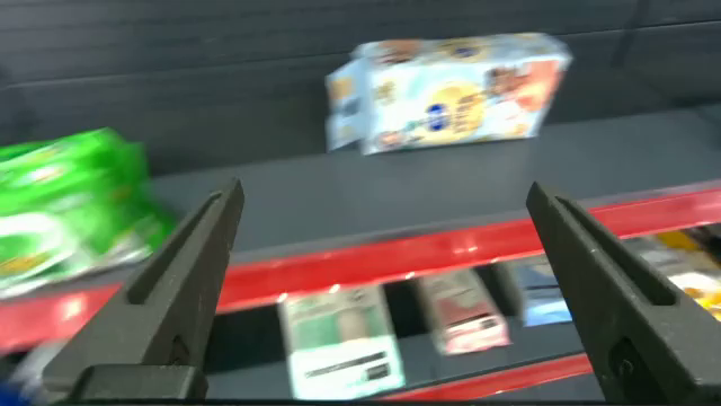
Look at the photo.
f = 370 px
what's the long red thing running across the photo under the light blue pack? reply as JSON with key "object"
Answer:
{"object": "red shelf edge strip"}
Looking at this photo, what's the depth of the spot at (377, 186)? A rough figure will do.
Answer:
41 centimetres
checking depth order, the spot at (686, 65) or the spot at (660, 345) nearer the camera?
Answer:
the spot at (660, 345)
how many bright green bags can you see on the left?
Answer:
There is one bright green bag.
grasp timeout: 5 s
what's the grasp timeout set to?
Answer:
The grasp timeout is 5 s.
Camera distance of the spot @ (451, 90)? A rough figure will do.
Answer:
38 centimetres
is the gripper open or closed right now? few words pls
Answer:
open, jaws apart
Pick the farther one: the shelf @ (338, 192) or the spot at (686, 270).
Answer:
the spot at (686, 270)
